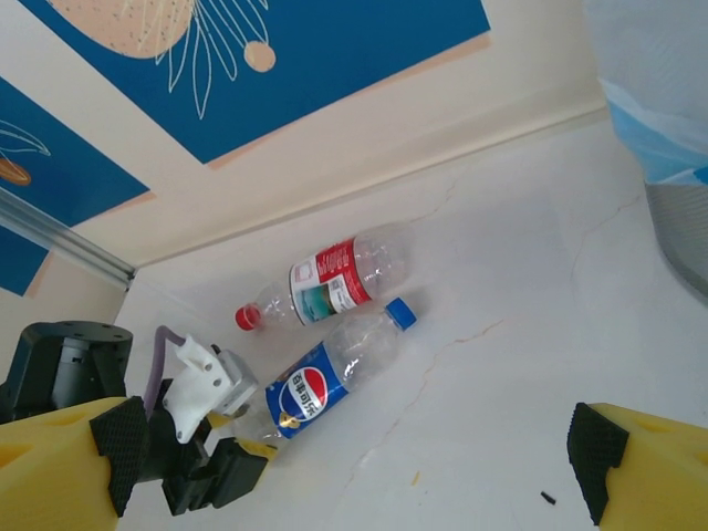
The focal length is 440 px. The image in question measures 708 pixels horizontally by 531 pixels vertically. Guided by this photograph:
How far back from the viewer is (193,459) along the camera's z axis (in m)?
0.350

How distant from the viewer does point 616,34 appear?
0.189 metres

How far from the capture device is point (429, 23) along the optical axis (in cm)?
42.4

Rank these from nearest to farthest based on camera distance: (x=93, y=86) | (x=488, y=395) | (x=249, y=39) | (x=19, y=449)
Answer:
(x=19, y=449) < (x=488, y=395) < (x=249, y=39) < (x=93, y=86)

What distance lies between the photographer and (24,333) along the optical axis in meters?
0.299

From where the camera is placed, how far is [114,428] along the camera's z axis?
8.3 centimetres

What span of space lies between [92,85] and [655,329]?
646 millimetres

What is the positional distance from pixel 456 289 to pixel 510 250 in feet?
0.215

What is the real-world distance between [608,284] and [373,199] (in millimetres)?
307

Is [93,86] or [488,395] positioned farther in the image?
[93,86]

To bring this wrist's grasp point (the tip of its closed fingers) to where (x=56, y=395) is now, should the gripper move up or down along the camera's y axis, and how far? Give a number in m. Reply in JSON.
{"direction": "down", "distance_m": 0.055}

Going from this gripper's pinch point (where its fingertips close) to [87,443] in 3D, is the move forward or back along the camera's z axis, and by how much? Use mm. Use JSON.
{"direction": "back", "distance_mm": 18}

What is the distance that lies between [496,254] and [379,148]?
218 millimetres

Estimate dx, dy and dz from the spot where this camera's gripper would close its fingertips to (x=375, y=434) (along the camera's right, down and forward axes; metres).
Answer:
(0.021, 0.125, 0.313)

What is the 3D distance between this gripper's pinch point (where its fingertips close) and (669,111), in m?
0.187

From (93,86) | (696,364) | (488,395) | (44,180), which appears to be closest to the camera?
(696,364)

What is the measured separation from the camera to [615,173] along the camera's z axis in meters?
0.413

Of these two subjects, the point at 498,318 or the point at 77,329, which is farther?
the point at 498,318

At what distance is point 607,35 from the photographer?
19.7cm

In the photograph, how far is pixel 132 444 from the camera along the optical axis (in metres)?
0.090

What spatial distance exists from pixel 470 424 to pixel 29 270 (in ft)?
2.603

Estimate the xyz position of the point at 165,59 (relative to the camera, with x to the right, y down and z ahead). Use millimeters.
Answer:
(-211, -234, 488)

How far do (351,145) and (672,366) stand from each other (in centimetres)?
41.3

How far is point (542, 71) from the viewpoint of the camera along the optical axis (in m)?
0.451

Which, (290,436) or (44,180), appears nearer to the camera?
(290,436)

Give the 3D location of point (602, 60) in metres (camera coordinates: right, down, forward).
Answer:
(0.128, -0.105, 0.220)

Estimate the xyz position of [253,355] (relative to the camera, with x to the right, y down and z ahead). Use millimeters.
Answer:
(-124, 114, 549)
